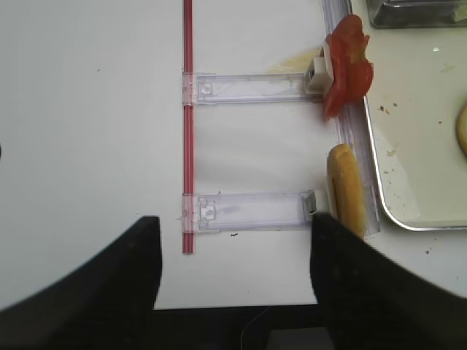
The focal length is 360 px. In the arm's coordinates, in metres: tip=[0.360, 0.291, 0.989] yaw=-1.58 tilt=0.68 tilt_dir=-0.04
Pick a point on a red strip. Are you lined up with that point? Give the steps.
Red strip: pixel (188, 127)
Going straight down, the gripper lands at: (228, 259)
Error right in the image ~ -0.041 m
Error up in the image ~ 0.136 m
Image right, in the arm's axes = (cos(yaw), sin(yaw)) = (cos(-1.58), sin(-1.58)) = (-0.009, -1.000)
Image up, in the arm's axes = (-sin(yaw), cos(yaw)) = (1.000, -0.009)
Move = error right * image right + error up * image up = -0.041 * (-0.009, -1.000) + 0.136 * (1.000, -0.009) = (0.136, 0.040) m
New position = tip + move = (0.360, 0.291) + (0.136, 0.040) = (0.496, 0.331) m
Distance to move = sqrt(0.136**2 + 0.040**2) = 0.142 m
Lined up (within 0.02 m)? 0.142 >= 0.02, so no
